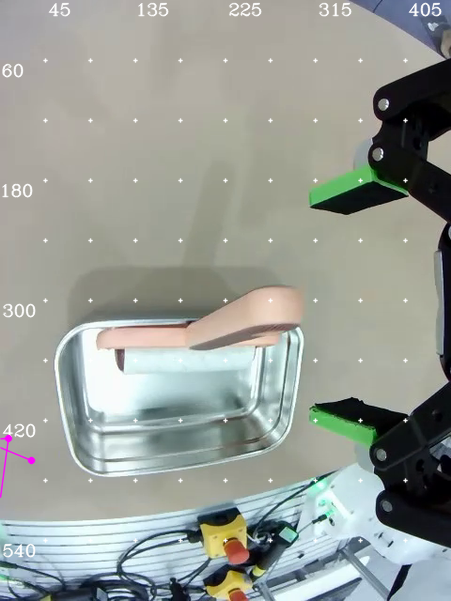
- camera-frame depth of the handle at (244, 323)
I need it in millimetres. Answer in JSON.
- {"result_mm": 135}
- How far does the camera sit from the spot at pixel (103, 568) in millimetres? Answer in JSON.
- {"result_mm": 488}
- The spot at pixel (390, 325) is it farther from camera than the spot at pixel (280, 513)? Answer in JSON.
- {"result": false}
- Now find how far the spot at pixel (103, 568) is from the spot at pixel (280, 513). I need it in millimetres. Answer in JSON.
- {"result_mm": 385}
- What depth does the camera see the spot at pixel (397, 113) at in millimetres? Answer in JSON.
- {"result_mm": 79}
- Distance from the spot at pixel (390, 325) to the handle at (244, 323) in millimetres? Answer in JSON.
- {"result_mm": 306}
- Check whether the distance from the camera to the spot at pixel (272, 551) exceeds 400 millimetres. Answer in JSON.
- {"result": true}
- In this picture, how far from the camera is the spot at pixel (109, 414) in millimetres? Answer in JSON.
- {"result_mm": 277}
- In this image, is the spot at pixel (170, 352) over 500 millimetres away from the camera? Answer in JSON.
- {"result": false}
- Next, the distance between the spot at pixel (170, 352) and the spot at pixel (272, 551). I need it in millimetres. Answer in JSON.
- {"result_mm": 594}
